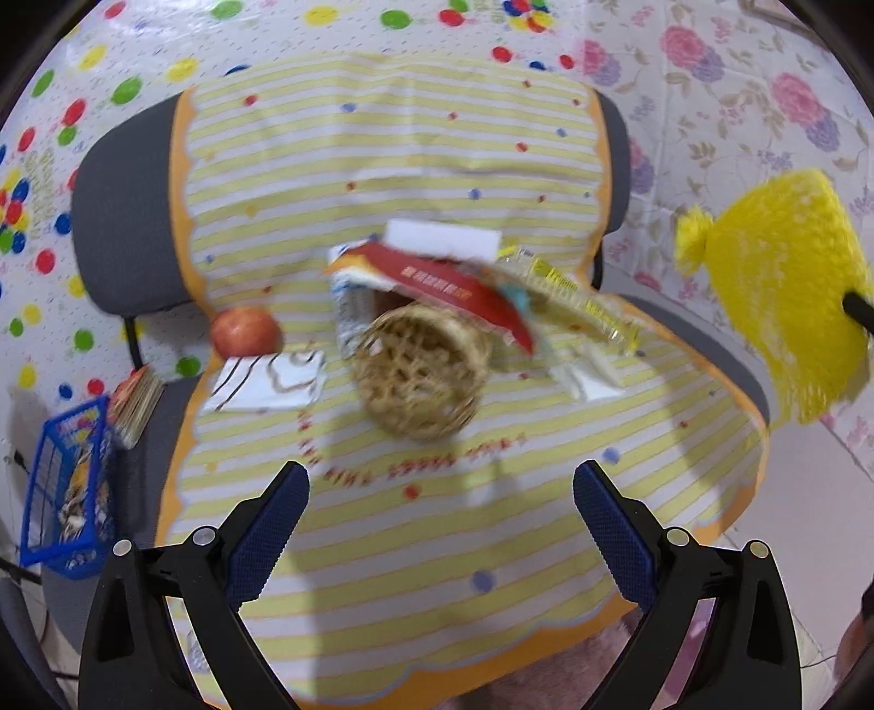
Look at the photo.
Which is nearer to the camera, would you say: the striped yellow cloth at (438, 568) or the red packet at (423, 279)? The striped yellow cloth.
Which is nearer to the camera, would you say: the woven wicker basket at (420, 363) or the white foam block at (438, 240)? The woven wicker basket.
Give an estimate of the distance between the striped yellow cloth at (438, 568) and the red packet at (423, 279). ~18.8 centimeters.
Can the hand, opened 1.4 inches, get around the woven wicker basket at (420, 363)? No.
